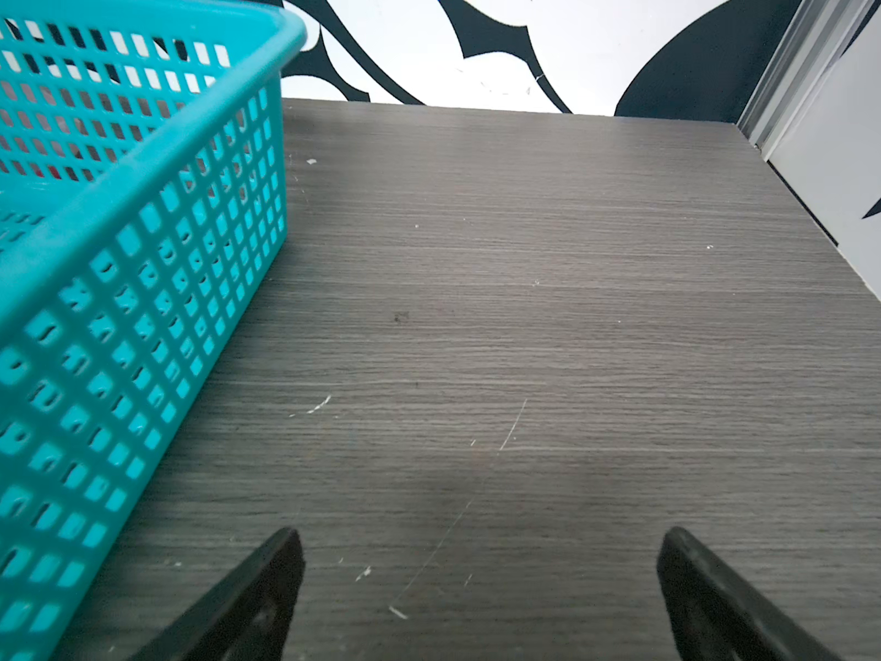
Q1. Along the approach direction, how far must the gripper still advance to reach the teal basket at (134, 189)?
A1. Around 4.2 centimetres.

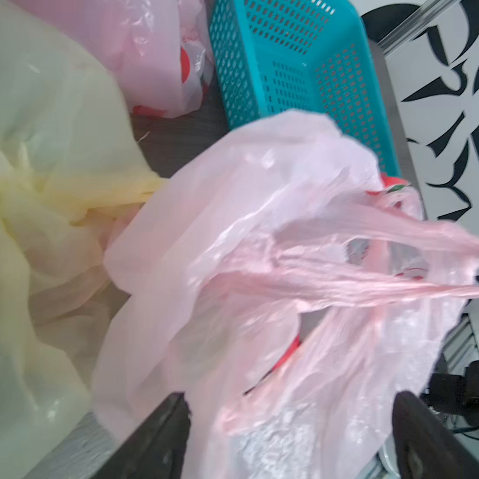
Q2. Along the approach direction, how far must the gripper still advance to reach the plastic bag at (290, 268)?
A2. Around 5.6 centimetres.

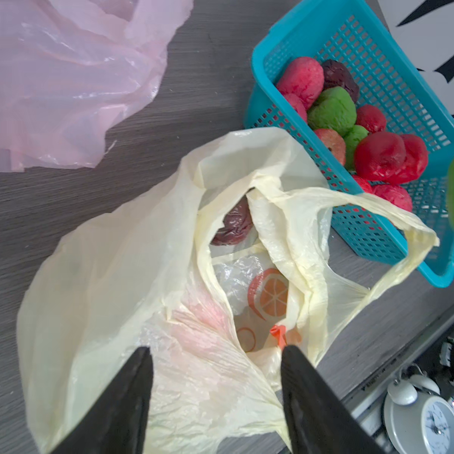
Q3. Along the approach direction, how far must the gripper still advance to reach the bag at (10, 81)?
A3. Around 14.7 centimetres.

